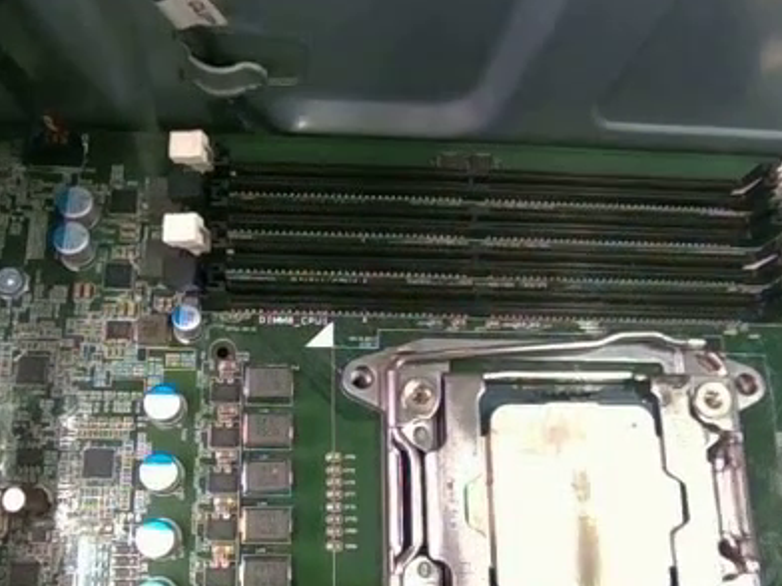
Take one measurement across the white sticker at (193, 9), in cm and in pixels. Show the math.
Real span ≈ 1.2 cm
Opposite edges: (160, 9), (218, 9)
Span in pixels = 218 - 160 = 58 px
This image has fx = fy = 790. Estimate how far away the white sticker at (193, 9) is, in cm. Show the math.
Depth = focal length * real span / span in pixels = 790 * 1.2 / 58 = 16.3 cm
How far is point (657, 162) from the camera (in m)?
0.207
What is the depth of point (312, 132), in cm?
20.5
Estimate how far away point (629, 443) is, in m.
0.180
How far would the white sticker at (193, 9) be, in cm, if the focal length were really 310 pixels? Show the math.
Depth = focal length * real span / span in pixels = 310 * 1.2 / 58 = 6.4 cm
